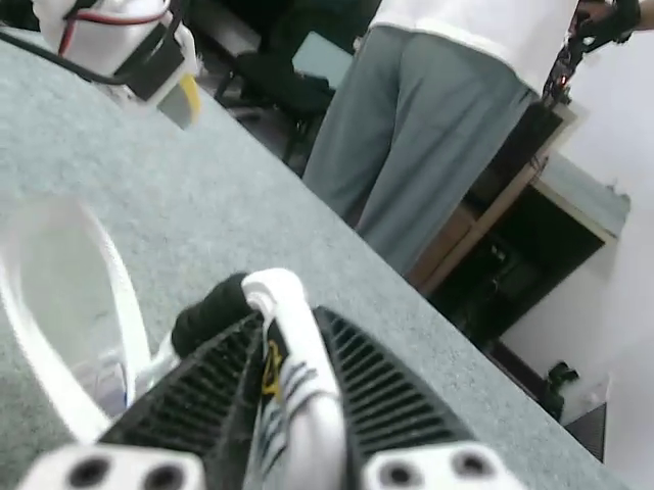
Is the pen seen at (293, 342) further back in the scene than the point at (187, 266)?
no
Is the point at (619, 440) further back in the scene than the point at (550, 373)?
no
Is the point at (622, 449) further back in the scene than the point at (19, 152)?
yes
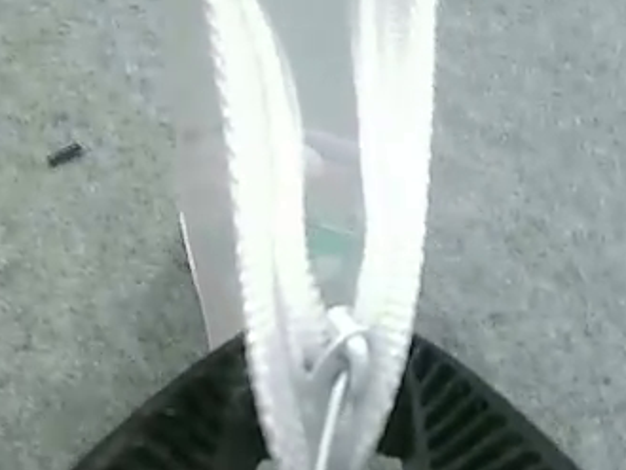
Is the point at (571, 199) further back in the scene than the slider seen at (342, 349)?
yes
Is the point at (80, 304) further back in the scene than the point at (258, 44)?
yes
Is the point at (54, 135) further back in the scene than the point at (518, 205)?
no
